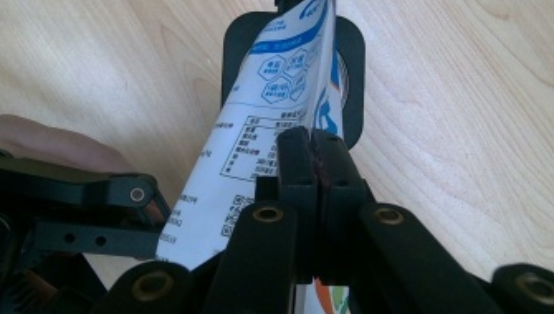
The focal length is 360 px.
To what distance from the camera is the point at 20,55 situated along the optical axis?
0.256 m

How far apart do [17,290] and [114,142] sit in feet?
0.481

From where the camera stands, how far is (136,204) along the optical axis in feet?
0.418

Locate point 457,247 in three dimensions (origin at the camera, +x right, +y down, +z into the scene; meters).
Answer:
(0.135, 0.067, 0.270)

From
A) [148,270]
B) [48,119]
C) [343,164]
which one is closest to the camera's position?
[148,270]

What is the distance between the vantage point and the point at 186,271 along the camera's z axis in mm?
61

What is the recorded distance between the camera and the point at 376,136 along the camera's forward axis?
266mm

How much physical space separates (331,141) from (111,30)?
0.222 meters

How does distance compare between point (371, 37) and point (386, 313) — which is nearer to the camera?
point (386, 313)

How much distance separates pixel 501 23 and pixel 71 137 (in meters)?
0.300

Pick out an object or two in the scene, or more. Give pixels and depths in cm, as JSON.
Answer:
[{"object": "black holder", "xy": [354, 61], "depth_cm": 18.4}]

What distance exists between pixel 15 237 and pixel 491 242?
294 millimetres

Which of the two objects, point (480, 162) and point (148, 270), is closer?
point (148, 270)

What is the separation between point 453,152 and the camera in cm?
26.9

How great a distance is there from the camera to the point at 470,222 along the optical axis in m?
0.270

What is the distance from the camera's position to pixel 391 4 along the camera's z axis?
0.871 ft

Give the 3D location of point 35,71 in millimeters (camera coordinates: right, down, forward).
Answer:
(-175, -62, 257)

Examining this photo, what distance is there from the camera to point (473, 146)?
0.883 ft
